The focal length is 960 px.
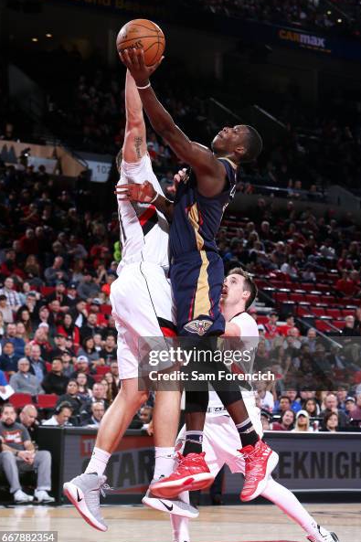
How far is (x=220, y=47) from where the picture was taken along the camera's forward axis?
3092cm

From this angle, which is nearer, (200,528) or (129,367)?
(129,367)

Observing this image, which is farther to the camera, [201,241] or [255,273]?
[255,273]

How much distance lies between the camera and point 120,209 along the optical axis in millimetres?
6281

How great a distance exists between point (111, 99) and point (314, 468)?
15897 millimetres

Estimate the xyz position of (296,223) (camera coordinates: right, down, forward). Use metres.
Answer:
(3.10, -1.27, 25.58)

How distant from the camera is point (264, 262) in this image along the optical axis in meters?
22.0

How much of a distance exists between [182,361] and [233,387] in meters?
0.39

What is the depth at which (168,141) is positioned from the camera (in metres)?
5.54

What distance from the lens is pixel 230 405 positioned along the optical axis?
591 cm

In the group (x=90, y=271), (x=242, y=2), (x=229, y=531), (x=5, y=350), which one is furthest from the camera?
(x=242, y=2)

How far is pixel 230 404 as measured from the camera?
19.4ft

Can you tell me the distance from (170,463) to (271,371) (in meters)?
9.27

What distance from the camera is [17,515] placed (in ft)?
32.7

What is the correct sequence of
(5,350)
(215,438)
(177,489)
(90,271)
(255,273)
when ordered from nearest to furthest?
(177,489)
(215,438)
(5,350)
(90,271)
(255,273)

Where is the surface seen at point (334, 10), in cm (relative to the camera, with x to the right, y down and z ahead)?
(495, -839, 3087)

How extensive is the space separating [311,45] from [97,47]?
656 cm

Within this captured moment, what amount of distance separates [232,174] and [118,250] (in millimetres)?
2259

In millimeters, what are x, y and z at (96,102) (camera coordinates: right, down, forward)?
(-2339, -4678, 26655)

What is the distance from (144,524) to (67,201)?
39.2 feet

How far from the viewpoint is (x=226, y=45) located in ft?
101

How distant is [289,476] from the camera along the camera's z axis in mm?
13180

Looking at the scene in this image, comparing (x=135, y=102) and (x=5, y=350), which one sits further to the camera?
(x=5, y=350)
